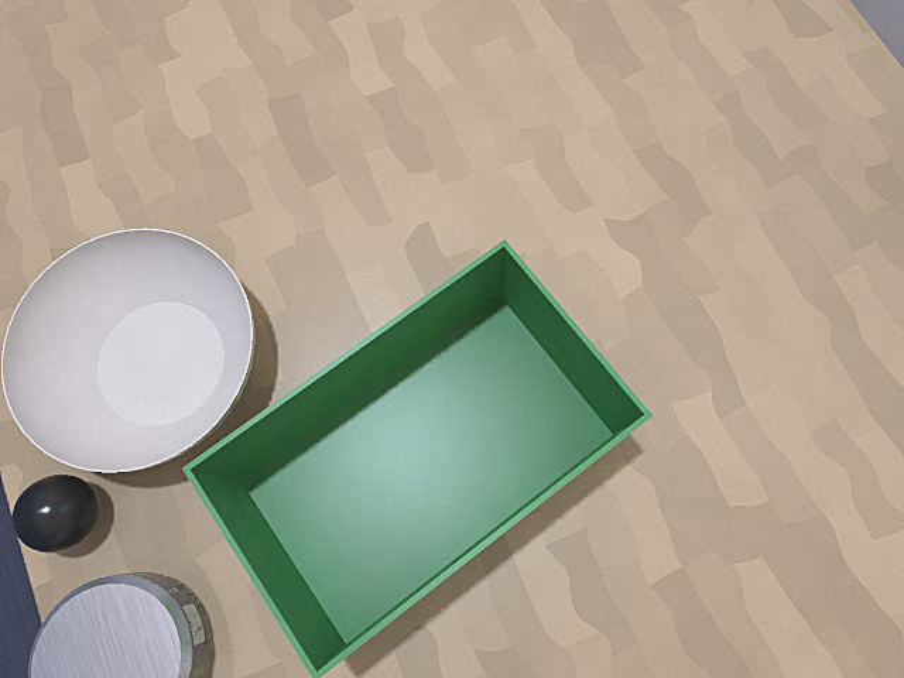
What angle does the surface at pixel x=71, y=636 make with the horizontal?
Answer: 0 degrees
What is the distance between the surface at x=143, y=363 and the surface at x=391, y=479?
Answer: 173 mm
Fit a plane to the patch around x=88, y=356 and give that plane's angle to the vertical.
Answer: 53 degrees
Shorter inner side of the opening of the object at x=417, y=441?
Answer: 112 mm
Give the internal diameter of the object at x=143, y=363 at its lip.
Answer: 140 mm
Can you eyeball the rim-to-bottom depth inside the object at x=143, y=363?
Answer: 43 mm
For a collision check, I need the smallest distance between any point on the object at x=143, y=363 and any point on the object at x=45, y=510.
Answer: 12 mm
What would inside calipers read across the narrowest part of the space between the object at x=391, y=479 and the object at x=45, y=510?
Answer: 72 mm
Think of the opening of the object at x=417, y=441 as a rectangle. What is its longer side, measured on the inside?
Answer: 193 mm
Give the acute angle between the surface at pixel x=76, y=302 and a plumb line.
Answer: 40 degrees
